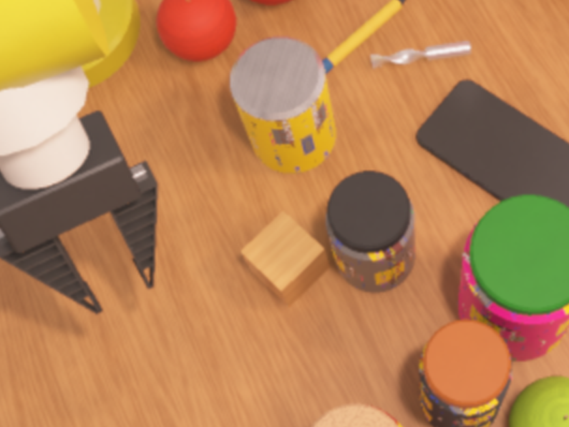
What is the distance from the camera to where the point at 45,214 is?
552 millimetres

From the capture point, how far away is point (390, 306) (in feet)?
2.542

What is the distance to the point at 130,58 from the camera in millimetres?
893

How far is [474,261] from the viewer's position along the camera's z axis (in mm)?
632

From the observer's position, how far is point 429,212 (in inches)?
31.47

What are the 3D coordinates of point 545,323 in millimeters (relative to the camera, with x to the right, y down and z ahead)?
(174, 73, 632)

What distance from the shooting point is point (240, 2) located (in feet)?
2.952

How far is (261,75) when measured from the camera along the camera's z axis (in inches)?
29.20

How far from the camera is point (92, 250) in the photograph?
829 millimetres

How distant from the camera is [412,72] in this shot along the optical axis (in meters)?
0.849
